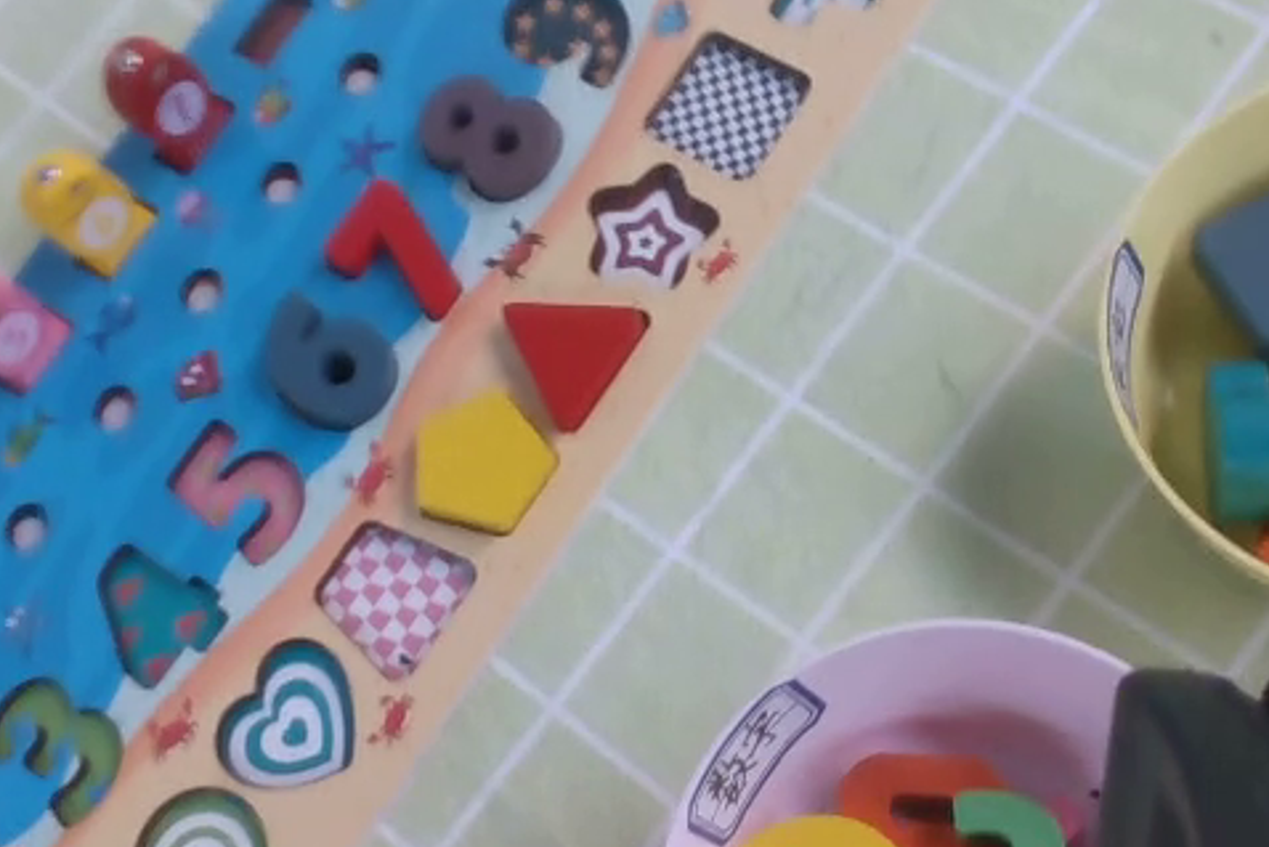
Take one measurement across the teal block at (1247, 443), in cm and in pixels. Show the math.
True span ≈ 3.4 cm
Endpoints: (1247, 362), (1247, 521)
Apparent span = 521 - 362 = 159 px
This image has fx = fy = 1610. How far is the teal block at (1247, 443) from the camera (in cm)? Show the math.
Depth = focal length · true span / apparent span = 1610 · 3.4 / 159 = 34.4 cm
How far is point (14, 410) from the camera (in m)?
0.442
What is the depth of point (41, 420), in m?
0.439
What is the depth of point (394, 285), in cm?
42.5
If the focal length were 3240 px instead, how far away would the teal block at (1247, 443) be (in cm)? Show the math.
Depth = focal length · true span / apparent span = 3240 · 3.4 / 159 = 69.3 cm
